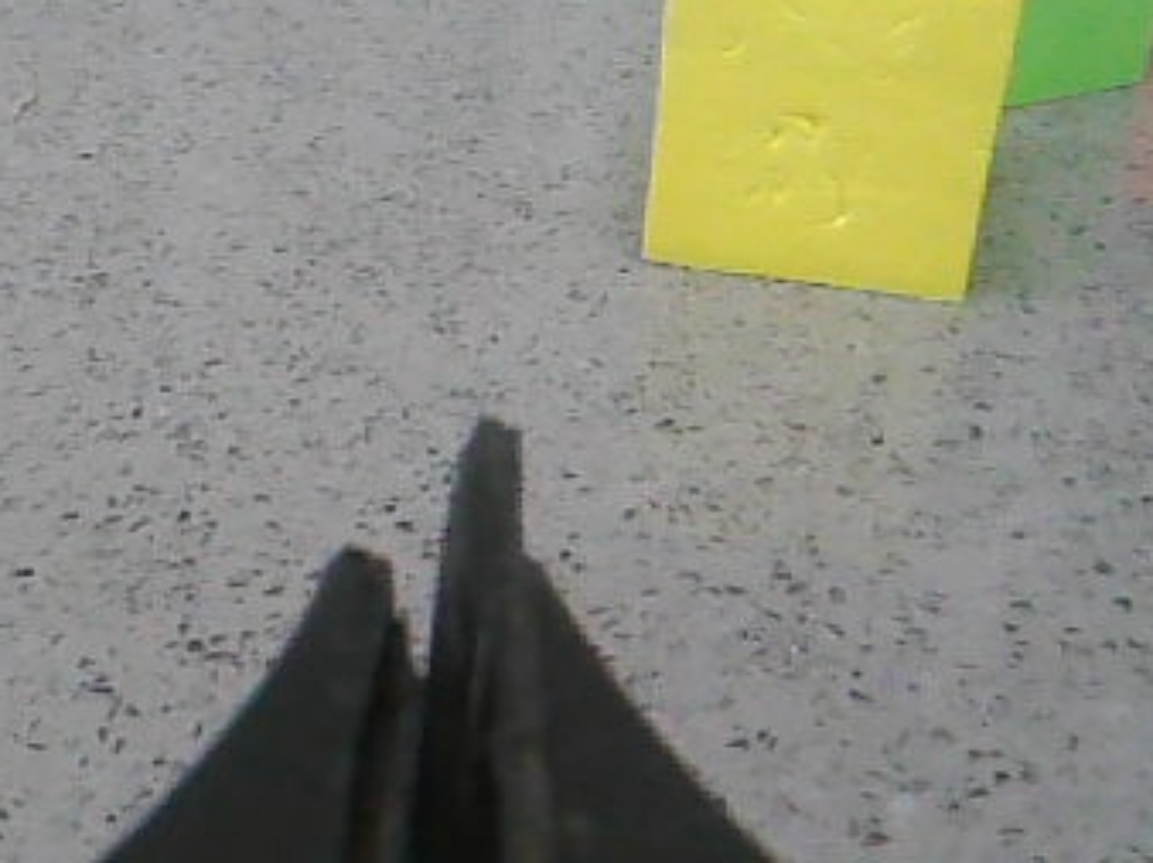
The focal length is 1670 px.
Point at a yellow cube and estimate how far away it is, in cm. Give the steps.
Location: (840, 22)
Edge pixels: (664, 61), (1000, 98)
Apparent size = sqrt((1000 - 664)^2 + (98 - 61)^2) = 338 px
True size ≈ 5.8 cm
Depth = focal length * true size / apparent size = 1670 * 5.8 / 338 = 28.7 cm
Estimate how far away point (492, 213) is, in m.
0.339
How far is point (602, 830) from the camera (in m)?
0.081
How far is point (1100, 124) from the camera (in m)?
0.388
